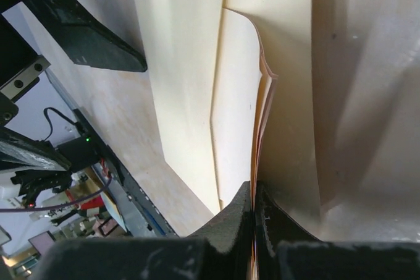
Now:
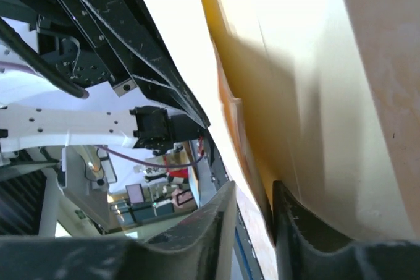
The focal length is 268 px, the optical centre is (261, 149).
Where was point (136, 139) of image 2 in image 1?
[18, 186]
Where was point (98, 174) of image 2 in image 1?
out of view
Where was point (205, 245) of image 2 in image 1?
on the gripper
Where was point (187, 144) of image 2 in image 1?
[90, 170]
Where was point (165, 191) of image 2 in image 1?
[84, 228]
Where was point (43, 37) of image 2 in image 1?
out of view
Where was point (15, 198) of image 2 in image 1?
out of view
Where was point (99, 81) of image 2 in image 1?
out of view
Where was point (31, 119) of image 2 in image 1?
out of view
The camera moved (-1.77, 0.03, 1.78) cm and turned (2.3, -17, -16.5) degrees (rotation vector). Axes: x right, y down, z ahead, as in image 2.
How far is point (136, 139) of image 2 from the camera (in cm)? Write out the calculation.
Match in image 1: (18, 186)
Lens distortion: small
Corrected for the turn = (18, 186) rotated by (-2.3, 17, 16.5) degrees = (132, 141)
Shift in x = 132 - 136 = -4 px, too small to triangulate
Estimated depth ~ 51.3 cm
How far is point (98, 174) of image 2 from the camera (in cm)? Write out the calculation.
Match in image 1: out of view, so can't triangulate
Estimated depth ~ 96.3 cm
